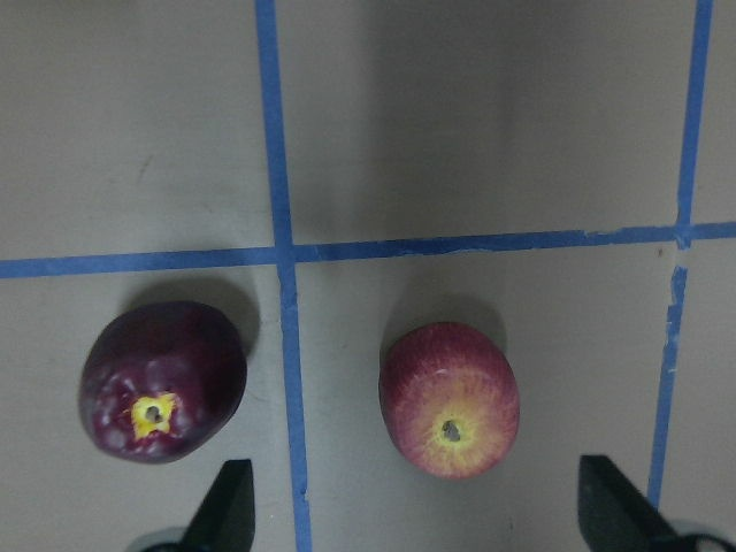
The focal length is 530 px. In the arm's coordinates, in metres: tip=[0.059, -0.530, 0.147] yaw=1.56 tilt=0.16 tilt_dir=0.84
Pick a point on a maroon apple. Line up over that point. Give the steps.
Maroon apple: pixel (162, 385)
Spot straight below the gripper: (362, 318)
Error right in the image ≈ -0.094 m
Error up in the image ≈ -0.003 m
Image right, in the arm's axes = (cos(yaw), sin(yaw)) = (cos(1.56), sin(1.56)) = (0.011, 1.000)
Image up, in the arm's axes = (-sin(yaw), cos(yaw)) = (-1.000, 0.011)
Move = error right * image right + error up * image up = -0.094 * (0.011, 1.000) + (-0.003) * (-1.000, 0.011) = (0.002, -0.094) m
New position = tip + move = (0.059, -0.530) + (0.002, -0.094) = (0.061, -0.624) m
Length of the move = sqrt(0.002^2 + (-0.094)^2) = 0.094 m
Lined up before moving (within 0.02 m)? 0.094 >= 0.02, so no
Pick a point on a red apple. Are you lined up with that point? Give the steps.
Red apple: pixel (449, 393)
Spot straight below the gripper: (362, 318)
Error right in the image ≈ 0.037 m
Error up in the image ≈ -0.022 m
Image right, in the arm's axes = (cos(yaw), sin(yaw)) = (cos(1.56), sin(1.56)) = (0.011, 1.000)
Image up, in the arm's axes = (-sin(yaw), cos(yaw)) = (-1.000, 0.011)
Move = error right * image right + error up * image up = 0.037 * (0.011, 1.000) + (-0.022) * (-1.000, 0.011) = (0.022, 0.037) m
New position = tip + move = (0.059, -0.530) + (0.022, 0.037) = (0.081, -0.493) m
Length of the move = sqrt(0.022^2 + 0.037^2) = 0.043 m
Lined up (within 0.02 m)? 0.043 >= 0.02, so no
